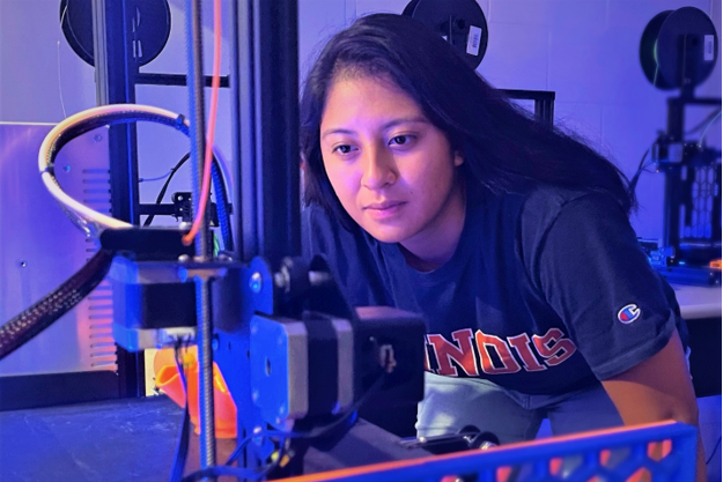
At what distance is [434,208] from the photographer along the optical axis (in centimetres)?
101

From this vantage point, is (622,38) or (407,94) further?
(622,38)

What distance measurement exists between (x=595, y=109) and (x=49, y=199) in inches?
92.8

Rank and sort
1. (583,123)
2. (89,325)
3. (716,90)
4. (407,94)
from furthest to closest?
1. (583,123)
2. (716,90)
3. (407,94)
4. (89,325)

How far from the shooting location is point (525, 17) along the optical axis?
253cm

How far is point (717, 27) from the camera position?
98.6 inches

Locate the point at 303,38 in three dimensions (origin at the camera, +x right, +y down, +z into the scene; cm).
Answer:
(-20, -68, 225)

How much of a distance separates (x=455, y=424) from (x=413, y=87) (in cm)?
63

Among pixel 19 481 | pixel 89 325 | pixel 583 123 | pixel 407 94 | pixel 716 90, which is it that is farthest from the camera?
pixel 583 123

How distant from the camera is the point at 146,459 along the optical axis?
555mm

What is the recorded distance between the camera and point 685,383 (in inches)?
33.4

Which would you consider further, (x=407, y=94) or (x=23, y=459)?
(x=407, y=94)

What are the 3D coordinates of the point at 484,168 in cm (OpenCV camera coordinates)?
(18, -11, 99)

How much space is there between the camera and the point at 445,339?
3.61ft

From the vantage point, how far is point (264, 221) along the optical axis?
45 centimetres

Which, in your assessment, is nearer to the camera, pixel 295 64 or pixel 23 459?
pixel 295 64

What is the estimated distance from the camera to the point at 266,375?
1.29 ft

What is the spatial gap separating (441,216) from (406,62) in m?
0.26

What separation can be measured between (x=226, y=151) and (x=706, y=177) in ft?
4.39

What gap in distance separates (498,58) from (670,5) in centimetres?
88

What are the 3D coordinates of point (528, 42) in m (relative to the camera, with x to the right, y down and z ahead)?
(0.64, -0.76, 2.54)

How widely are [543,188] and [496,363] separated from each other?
31cm

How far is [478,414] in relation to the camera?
47.5 inches
